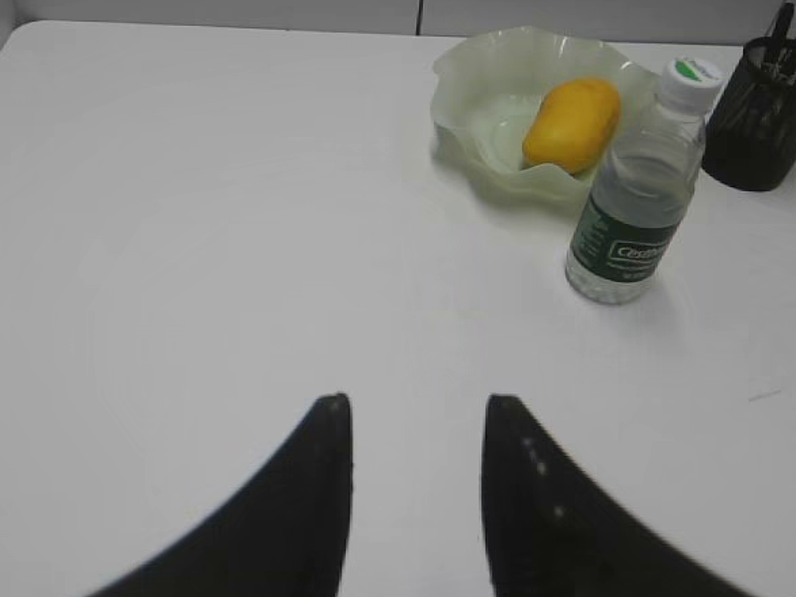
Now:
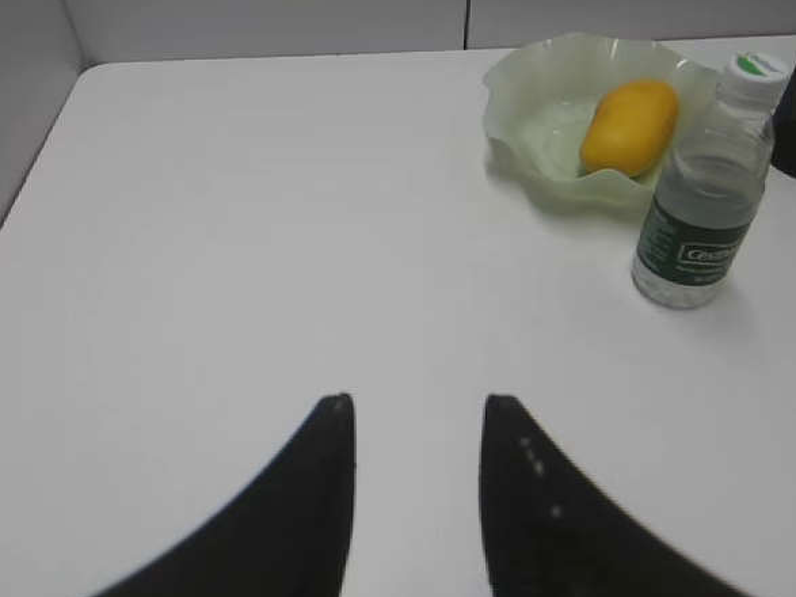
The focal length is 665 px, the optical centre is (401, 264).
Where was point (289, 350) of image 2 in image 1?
[223, 328]
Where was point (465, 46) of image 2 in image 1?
[418, 32]
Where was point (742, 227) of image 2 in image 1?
[670, 227]
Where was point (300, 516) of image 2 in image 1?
on the gripper
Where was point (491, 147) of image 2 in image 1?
[438, 135]
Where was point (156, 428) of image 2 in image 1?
[78, 402]
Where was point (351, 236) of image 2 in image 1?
[293, 216]
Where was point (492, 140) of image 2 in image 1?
[440, 128]
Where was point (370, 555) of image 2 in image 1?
hidden
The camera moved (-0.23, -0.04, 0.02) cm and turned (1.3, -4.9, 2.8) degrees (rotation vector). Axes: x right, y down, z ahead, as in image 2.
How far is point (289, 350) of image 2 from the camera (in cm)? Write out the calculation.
Match in image 1: (223, 328)
Lens distortion: small
With the camera's turn undone = (223, 328) rotated by (-1.3, 4.9, -2.8) degrees = (286, 349)
Parallax in x = 286 - 289 = -3 px, too small to triangulate
Estimated depth ~ 43.6 cm
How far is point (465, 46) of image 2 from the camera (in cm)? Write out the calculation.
Match in image 1: (418, 32)
Lens distortion: small
With the camera's turn undone = (418, 32) rotated by (-1.3, 4.9, -2.8) degrees = (464, 46)
Parallax in x = 464 - 465 = -1 px, too small to triangulate
Estimated depth ~ 71.0 cm
